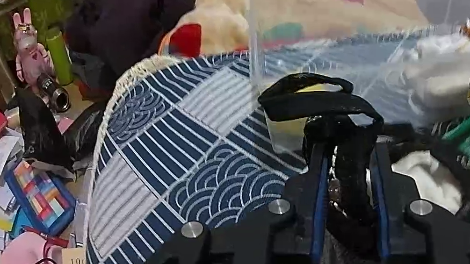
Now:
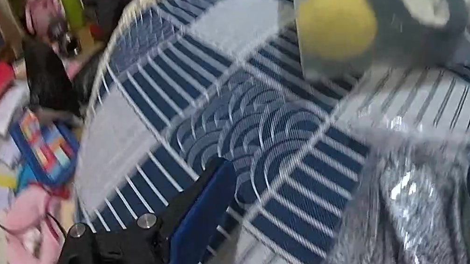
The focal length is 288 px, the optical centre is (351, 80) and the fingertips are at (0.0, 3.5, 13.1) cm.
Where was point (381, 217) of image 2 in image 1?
[332, 255]
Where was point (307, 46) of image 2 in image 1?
[274, 125]
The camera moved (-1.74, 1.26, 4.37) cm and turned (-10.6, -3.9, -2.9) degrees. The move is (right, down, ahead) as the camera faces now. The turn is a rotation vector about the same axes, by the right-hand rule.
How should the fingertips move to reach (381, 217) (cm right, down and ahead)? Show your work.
Match in image 1: (332, 255)
Lens distortion: too large to triangulate
Depth ≈ 11.1 cm
Right of the camera ≈ 1.3 cm
Down from the camera ≈ 5.8 cm
Offset = (right, down, depth) - fingertips = (1.3, 5.8, 11.1) - (0.0, 3.5, 13.1) = (1.3, 2.3, -2.0) cm
Would closing now pinch that exact spot? maybe
